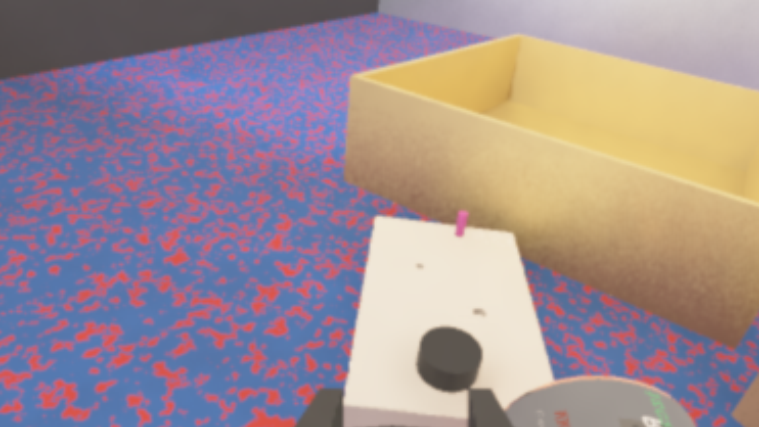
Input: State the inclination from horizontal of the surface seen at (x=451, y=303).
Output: 0°.
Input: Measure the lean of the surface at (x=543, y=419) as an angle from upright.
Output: 46°.
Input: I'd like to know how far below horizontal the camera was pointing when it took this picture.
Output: 30°.
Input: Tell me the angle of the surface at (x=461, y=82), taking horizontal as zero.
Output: 90°.
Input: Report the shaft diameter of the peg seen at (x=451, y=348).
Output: 29 mm.
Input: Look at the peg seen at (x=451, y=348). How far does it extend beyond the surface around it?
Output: 12 mm.
